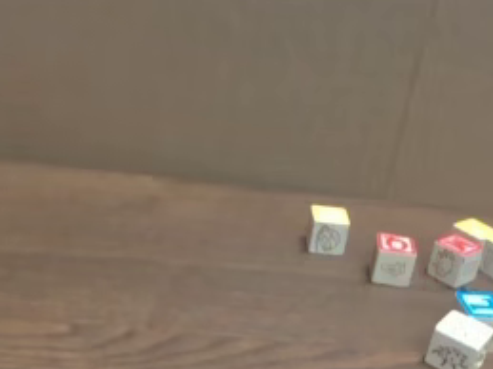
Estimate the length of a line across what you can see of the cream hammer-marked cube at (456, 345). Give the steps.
Physical size ≈ 3.3 cm
Edge pixels: (434, 335), (484, 358)
Size in the image = sqrt((484 - 434)^2 + (358 - 335)^2) = 55 px
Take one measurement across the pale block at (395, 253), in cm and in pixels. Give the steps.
Physical size ≈ 3.7 cm
Edge pixels: (390, 283), (398, 236)
Size in the image = sqrt((398 - 390)^2 + (283 - 236)^2) = 48 px
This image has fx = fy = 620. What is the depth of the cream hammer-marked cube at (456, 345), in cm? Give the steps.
Depth = focal length * physical size / size in the image = 620 * 3.3 / 55 = 37.2 cm
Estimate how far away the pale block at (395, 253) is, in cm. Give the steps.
Depth = focal length * physical size / size in the image = 620 * 3.7 / 48 = 47.8 cm
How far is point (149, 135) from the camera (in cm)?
60.3
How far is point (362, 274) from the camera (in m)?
0.494
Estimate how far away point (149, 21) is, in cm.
55.1
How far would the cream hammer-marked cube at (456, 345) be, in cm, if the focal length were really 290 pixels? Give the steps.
Depth = focal length * physical size / size in the image = 290 * 3.3 / 55 = 17.4 cm
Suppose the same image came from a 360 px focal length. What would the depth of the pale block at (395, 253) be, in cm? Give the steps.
Depth = focal length * physical size / size in the image = 360 * 3.7 / 48 = 27.8 cm
